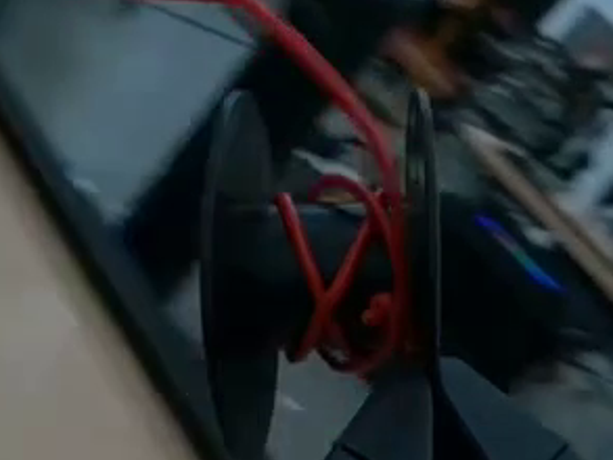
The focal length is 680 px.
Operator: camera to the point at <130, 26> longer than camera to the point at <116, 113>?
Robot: Yes
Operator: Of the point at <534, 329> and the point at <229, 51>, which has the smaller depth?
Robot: point at <534, 329>
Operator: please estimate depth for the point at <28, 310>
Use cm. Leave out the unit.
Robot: 36
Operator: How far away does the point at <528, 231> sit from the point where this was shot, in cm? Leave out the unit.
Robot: 215
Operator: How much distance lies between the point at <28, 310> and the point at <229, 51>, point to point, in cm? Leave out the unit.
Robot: 345
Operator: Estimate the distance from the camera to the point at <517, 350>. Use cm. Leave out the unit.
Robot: 188
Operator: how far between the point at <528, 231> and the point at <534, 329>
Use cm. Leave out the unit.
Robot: 42
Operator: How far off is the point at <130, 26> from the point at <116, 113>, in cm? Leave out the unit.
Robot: 82
